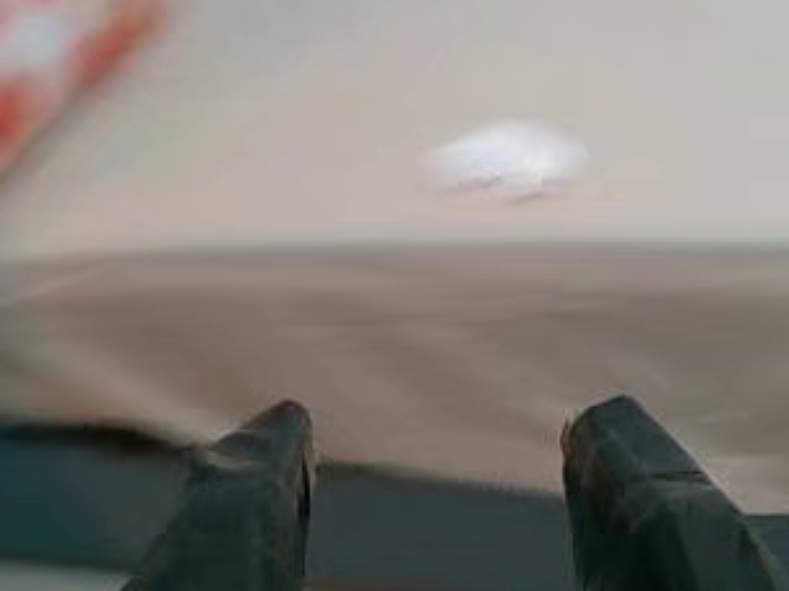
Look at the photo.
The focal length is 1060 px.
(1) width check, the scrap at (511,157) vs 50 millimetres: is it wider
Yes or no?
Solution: Yes
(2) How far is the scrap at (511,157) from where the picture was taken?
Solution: 30.3 inches
